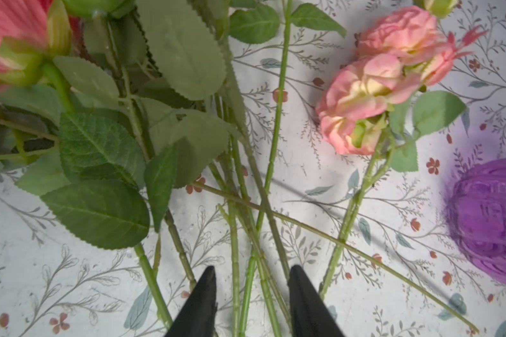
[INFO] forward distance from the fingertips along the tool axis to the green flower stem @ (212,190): 8 cm
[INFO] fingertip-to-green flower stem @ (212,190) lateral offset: 3 cm to the left
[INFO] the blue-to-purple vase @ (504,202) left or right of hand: right
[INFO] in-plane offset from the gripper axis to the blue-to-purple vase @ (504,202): 20 cm to the right, 2 cm down
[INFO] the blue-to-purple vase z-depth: 17 cm
